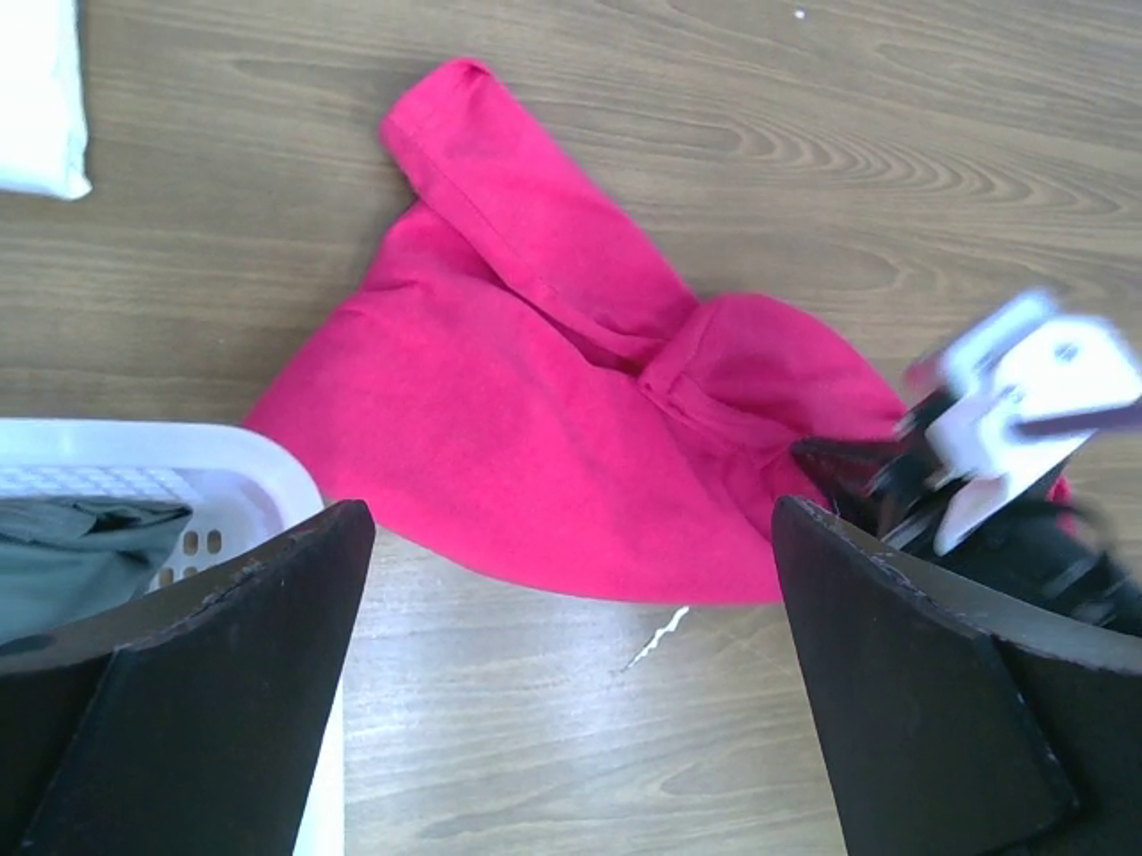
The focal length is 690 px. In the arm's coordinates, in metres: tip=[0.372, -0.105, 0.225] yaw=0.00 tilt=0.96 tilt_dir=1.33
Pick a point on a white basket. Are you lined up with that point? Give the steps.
White basket: pixel (247, 491)
Where the gripper would land if it went straight down: (444, 477)
Offset right in the image ≈ -0.078 m
Offset up in the image ≈ -0.001 m
Image right, in the arm's axes = (cos(yaw), sin(yaw)) = (cos(0.00), sin(0.00)) = (1.000, 0.000)
Image up, in the arm's axes = (-sin(yaw), cos(yaw)) = (0.000, 1.000)
Move = offset right · image right + offset up · image up = -0.078 · (1.000, 0.000) + (-0.001) · (0.000, 1.000) = (-0.078, -0.001) m
Target = tip + move = (0.372, -0.105) + (-0.078, -0.001) = (0.294, -0.106) m
Length of the move = √((-0.078)² + (-0.001)²) = 0.078 m
Lined up (within 0.02 m)? 0.078 ≥ 0.02, so no
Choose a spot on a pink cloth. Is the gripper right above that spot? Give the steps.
Pink cloth: pixel (529, 396)
Where the gripper would land if it went straight down: (444, 477)
Offset right in the image ≈ 0.043 m
Offset up in the image ≈ 0.039 m
Image right, in the arm's axes = (cos(yaw), sin(yaw)) = (cos(0.00), sin(0.00)) = (1.000, 0.000)
Image up, in the arm's axes = (-sin(yaw), cos(yaw)) = (0.000, 1.000)
Move = offset right · image right + offset up · image up = 0.043 · (1.000, 0.000) + 0.039 · (0.000, 1.000) = (0.043, 0.039) m
Target = tip + move = (0.372, -0.105) + (0.043, 0.039) = (0.415, -0.066) m
Length of the move = √(0.043² + 0.039²) = 0.058 m
Lined up (within 0.02 m)? 0.058 ≥ 0.02, so no
